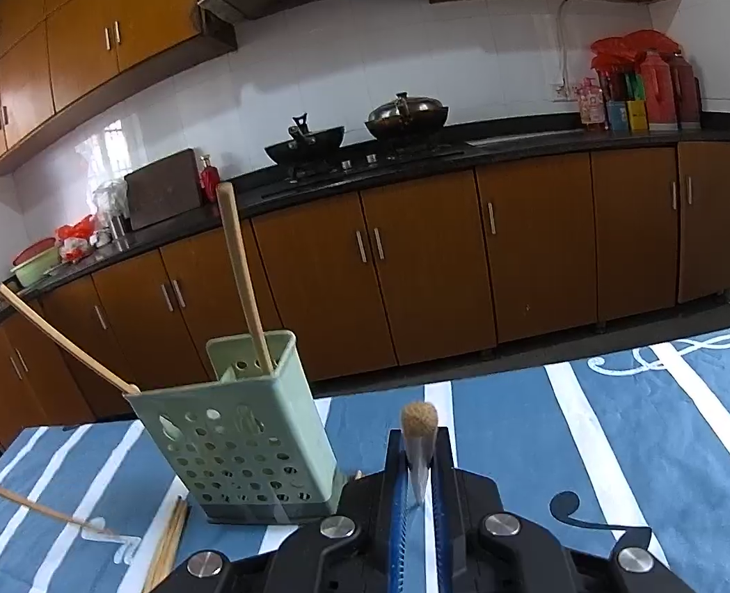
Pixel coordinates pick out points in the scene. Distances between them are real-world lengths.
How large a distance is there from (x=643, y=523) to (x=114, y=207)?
229.1 centimetres

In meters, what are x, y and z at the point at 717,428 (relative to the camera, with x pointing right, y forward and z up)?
(0.305, 0.269, -0.110)

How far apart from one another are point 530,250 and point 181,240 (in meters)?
1.230

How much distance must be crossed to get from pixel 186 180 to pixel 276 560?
81.61 inches

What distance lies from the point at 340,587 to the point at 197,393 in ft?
0.738

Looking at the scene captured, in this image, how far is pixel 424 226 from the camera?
1397mm

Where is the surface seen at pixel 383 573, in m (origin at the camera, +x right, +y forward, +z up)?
(0.002, 0.067, -0.050)

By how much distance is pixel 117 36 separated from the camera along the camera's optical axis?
1.331m

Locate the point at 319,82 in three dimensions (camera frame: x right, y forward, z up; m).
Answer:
(-0.223, 1.747, 0.952)

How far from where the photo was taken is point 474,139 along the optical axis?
70.66 inches

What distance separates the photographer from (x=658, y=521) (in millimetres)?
216

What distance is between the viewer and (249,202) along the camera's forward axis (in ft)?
4.815

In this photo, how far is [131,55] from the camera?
1.371m

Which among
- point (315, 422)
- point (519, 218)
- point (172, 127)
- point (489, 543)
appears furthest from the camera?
point (172, 127)

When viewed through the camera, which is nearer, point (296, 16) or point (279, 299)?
point (279, 299)

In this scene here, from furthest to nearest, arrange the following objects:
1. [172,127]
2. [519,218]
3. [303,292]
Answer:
[172,127]
[303,292]
[519,218]

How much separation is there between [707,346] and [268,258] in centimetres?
131.8

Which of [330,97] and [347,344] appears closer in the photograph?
[347,344]

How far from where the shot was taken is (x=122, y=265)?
1483 mm

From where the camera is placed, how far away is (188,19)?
4.336ft

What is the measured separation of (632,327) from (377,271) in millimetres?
1051

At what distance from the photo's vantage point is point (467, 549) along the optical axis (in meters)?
0.070
